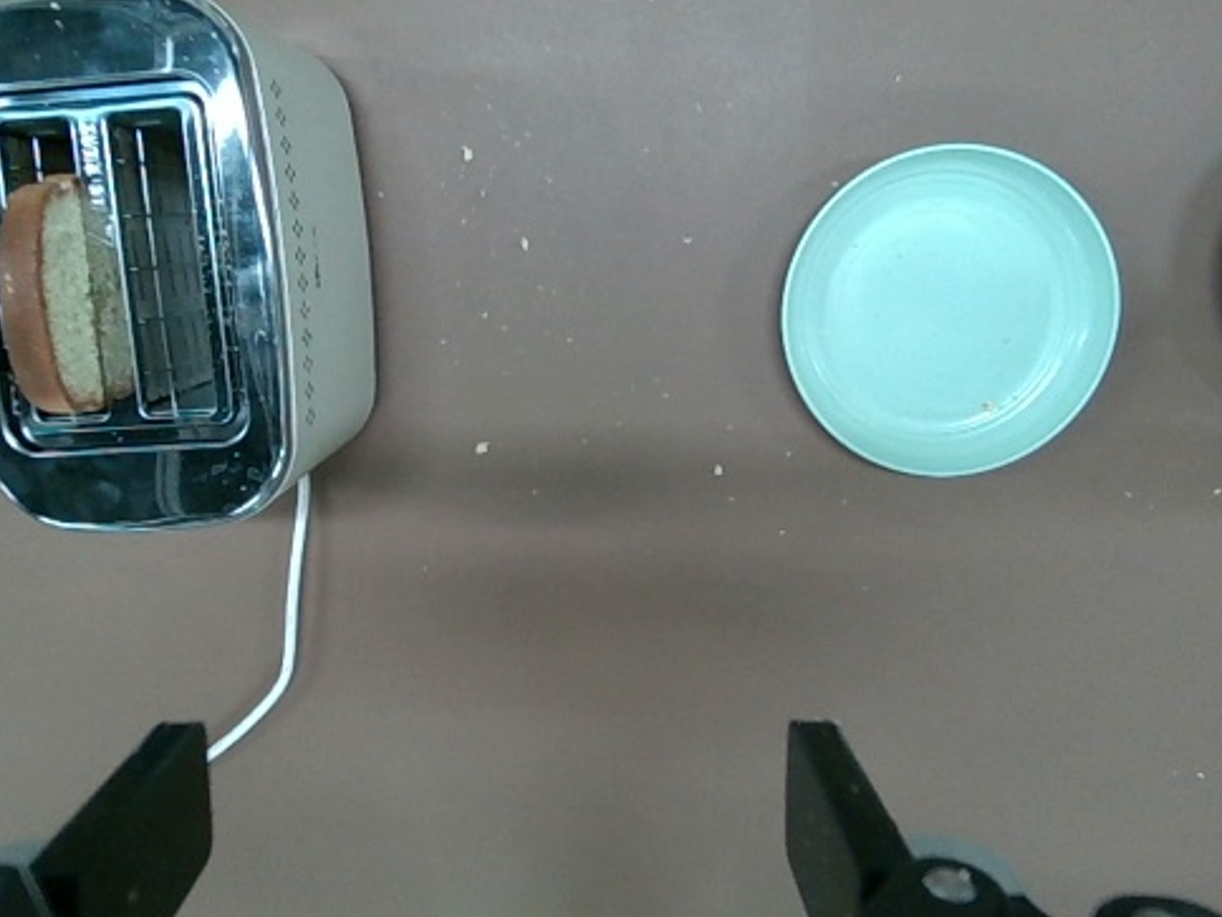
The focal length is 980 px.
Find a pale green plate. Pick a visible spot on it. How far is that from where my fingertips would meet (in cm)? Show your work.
Where the fingertips would meet: pixel (502, 742), depth ~ 16.4 cm
Pale green plate: pixel (953, 309), depth ~ 59.2 cm
Forward = object depth - fingertip depth = 59.2 - 16.4 = 42.8 cm
Right of the fingertips ~ 24.6 cm
Down from the fingertips ~ -10.0 cm
Distance = sqrt(forward**2 + right**2 + down**2) = sqrt(42.8**2 + 24.6**2 + (-10.0)**2) = 50.4 cm
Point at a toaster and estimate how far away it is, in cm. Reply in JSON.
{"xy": [316, 261], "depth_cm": 49.2}
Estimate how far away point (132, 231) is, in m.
0.460
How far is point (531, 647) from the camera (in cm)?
64.7
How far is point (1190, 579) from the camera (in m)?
0.615
